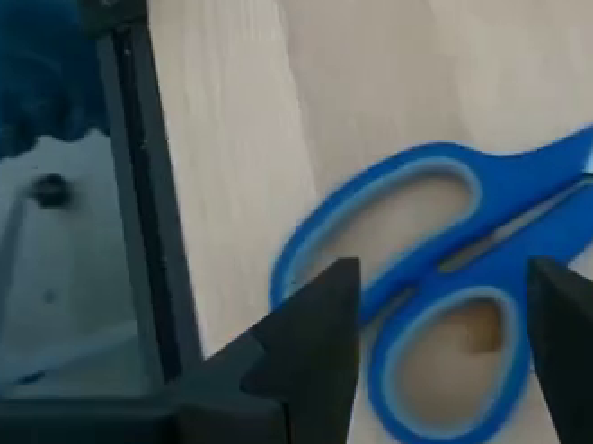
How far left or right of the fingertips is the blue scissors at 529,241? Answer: 2.6 cm right
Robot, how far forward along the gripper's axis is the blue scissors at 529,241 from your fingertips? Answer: 3.7 cm
